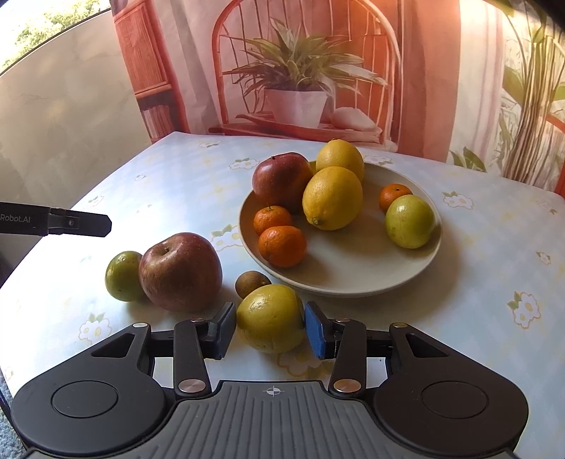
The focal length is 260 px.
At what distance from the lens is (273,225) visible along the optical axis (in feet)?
0.773

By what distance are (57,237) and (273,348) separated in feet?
1.394

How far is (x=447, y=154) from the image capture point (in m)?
0.415

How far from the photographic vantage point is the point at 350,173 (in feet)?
0.741

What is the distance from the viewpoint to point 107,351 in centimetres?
6.8

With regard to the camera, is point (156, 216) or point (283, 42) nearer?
point (156, 216)

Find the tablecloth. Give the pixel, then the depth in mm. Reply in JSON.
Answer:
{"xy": [170, 177], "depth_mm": 398}

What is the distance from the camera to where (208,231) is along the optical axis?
28.5cm

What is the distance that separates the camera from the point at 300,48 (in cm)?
39.2

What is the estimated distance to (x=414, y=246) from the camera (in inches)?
8.09

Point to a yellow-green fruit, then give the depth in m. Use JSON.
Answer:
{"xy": [270, 318], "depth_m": 0.130}

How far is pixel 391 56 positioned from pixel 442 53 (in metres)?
0.097

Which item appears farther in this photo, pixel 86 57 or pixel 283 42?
pixel 86 57

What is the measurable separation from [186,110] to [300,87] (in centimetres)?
32.9

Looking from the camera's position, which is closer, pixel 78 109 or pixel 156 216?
pixel 156 216

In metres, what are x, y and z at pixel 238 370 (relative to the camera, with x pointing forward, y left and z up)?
(0.172, 0.022, -0.087)

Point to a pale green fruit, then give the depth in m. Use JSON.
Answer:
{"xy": [410, 221], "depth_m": 0.196}

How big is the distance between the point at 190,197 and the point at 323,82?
0.335 meters

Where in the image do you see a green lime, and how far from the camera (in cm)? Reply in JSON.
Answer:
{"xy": [122, 275], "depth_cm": 20.5}

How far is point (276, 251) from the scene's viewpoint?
208mm

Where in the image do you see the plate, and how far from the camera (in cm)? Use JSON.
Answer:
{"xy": [353, 282], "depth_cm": 20.6}

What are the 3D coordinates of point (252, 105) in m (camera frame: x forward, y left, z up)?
(0.540, 0.041, 0.322)

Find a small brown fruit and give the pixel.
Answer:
(251, 282)
